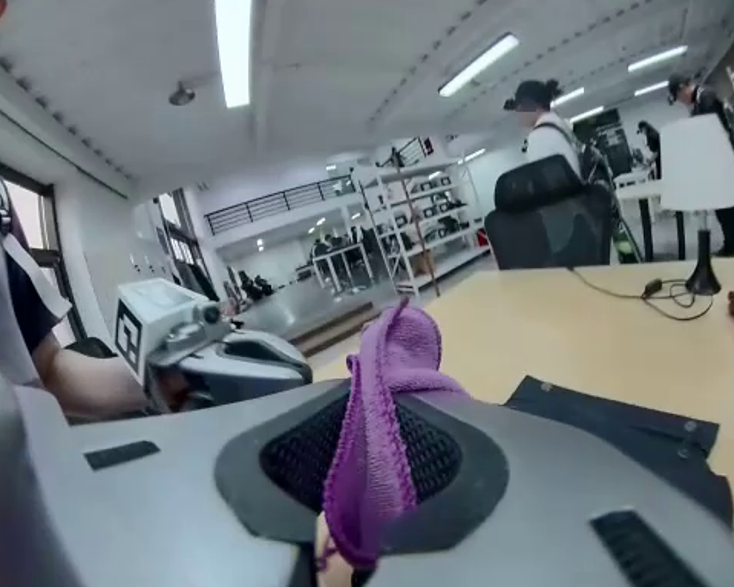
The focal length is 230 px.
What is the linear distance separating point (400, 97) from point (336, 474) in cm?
368.5

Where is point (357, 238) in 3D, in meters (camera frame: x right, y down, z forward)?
(-0.179, -1.052, 4.319)

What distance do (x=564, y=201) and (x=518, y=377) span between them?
0.721 meters

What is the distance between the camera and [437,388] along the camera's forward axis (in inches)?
3.81

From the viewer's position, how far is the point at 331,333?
128.72 inches

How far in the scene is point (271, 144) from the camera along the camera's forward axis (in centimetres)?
280.5

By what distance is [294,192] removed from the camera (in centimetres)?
418.7

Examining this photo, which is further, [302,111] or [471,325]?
[302,111]

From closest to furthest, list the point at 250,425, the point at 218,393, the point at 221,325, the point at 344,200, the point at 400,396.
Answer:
the point at 250,425, the point at 400,396, the point at 218,393, the point at 221,325, the point at 344,200

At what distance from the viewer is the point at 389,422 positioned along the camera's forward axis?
0.290 feet

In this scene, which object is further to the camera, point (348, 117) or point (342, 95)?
point (348, 117)

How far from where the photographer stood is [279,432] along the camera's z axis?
65 millimetres

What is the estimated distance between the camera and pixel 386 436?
3.46 inches

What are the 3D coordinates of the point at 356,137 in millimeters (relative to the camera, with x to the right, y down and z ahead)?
(-188, -2547, 3288)

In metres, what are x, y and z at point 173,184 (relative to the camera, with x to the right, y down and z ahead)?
(-2.839, -1.517, 2.586)

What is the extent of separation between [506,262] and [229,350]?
3.409 ft

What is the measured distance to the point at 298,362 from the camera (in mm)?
188

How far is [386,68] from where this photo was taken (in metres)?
1.964

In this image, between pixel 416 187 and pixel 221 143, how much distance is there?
2.958 metres

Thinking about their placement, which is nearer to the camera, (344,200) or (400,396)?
(400,396)

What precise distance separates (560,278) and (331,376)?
78.9cm

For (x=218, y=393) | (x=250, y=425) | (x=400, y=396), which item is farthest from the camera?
(x=218, y=393)

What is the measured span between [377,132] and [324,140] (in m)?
0.917
